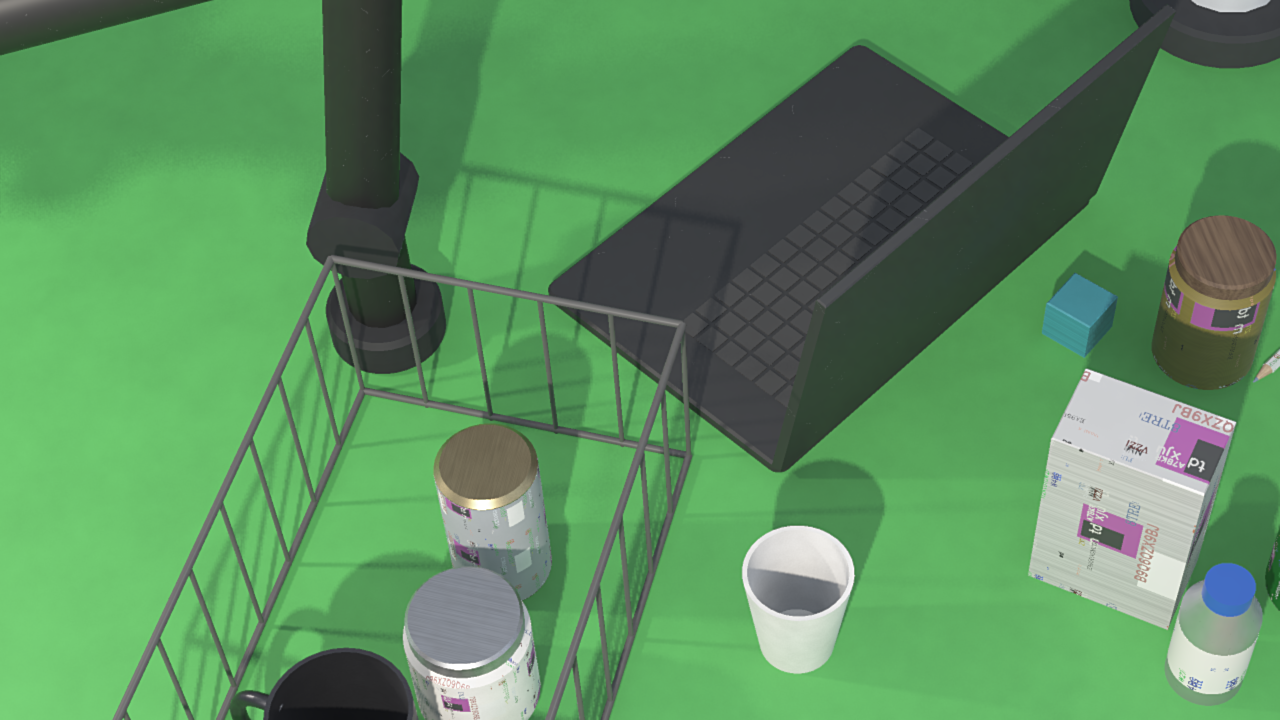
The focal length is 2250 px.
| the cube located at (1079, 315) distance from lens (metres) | 1.57 |
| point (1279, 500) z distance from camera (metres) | 1.51 |
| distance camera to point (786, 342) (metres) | 1.60 |
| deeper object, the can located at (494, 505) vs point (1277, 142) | point (1277, 142) |
